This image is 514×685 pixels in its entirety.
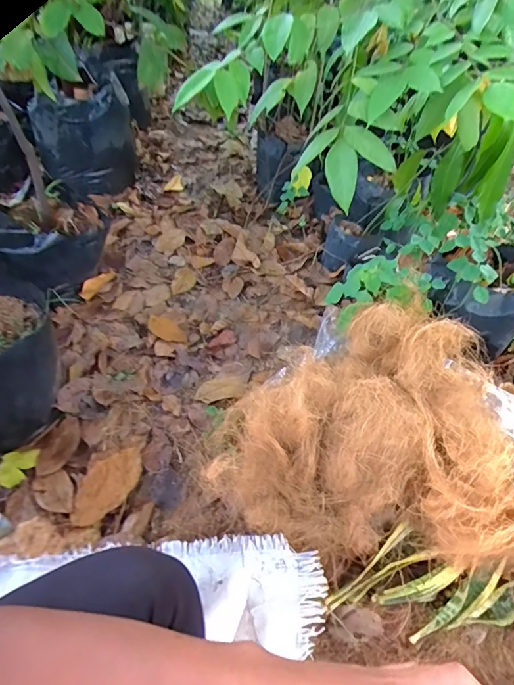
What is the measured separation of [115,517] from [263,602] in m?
0.246

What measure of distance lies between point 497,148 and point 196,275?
654 millimetres

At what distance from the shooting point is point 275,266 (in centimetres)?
102.1

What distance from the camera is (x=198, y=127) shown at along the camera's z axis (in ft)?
5.552

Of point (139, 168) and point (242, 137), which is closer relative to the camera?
point (139, 168)

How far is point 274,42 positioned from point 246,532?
0.595 metres

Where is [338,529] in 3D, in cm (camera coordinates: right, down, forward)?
(10.9, 24.8, 54.4)

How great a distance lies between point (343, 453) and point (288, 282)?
0.513 meters

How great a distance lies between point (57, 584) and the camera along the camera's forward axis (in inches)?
14.53

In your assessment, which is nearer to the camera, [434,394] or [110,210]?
[434,394]

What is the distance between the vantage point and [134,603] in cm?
33.9

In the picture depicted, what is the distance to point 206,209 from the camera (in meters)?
1.139

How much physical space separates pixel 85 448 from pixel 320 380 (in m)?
0.400

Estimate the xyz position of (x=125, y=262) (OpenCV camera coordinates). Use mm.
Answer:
(-324, -197, 1009)

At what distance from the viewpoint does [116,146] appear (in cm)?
117.3

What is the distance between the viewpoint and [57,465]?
654 mm

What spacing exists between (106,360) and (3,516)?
304mm

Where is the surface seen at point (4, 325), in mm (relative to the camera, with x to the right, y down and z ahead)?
(-399, -28, 649)

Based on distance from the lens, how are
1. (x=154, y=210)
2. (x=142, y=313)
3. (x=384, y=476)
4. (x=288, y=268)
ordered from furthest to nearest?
(x=154, y=210) → (x=288, y=268) → (x=142, y=313) → (x=384, y=476)

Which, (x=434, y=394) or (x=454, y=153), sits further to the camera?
(x=454, y=153)

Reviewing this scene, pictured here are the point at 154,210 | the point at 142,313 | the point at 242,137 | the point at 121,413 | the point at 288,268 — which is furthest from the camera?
the point at 242,137

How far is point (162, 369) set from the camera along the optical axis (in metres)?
0.786

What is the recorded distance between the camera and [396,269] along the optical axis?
0.752 meters
